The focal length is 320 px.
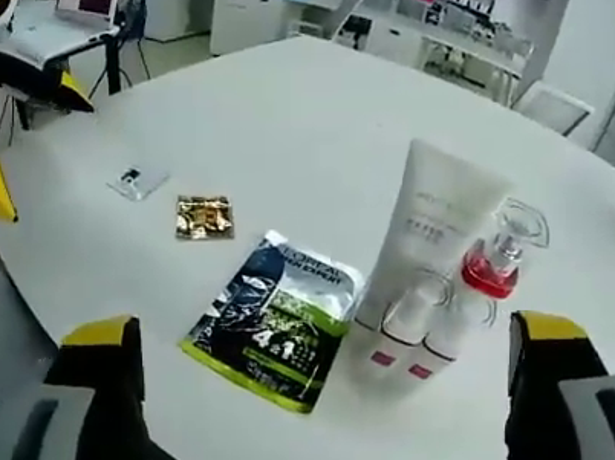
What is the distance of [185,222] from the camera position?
1.109 ft

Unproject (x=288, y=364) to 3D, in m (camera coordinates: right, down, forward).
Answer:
(-0.016, 0.110, 0.246)

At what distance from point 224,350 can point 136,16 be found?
13.118 ft

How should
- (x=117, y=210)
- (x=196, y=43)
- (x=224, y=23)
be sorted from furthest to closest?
(x=196, y=43), (x=224, y=23), (x=117, y=210)

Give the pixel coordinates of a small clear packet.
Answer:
[138,181]

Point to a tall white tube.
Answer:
[433,219]

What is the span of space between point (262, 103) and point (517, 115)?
2.832 ft

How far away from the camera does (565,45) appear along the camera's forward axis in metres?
1.539

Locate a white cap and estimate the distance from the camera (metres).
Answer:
(393, 326), 0.187 metres

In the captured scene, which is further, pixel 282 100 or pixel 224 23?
pixel 224 23

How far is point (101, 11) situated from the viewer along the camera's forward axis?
16.23 inches

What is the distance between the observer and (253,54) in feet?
2.631

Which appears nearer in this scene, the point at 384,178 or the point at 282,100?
the point at 384,178

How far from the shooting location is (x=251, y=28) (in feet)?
7.932

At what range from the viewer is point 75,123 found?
43.3cm

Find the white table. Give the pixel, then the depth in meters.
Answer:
[299,115], 0.560 meters

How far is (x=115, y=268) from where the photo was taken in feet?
0.911

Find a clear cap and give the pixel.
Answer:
(522, 222)

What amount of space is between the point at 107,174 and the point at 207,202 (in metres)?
0.151

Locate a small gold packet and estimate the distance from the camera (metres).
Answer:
[204, 216], 0.348 metres

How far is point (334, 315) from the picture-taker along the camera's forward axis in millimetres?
287

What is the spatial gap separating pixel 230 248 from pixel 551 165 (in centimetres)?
76.0

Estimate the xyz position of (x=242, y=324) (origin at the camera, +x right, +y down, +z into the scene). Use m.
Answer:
(-0.055, 0.082, 0.265)
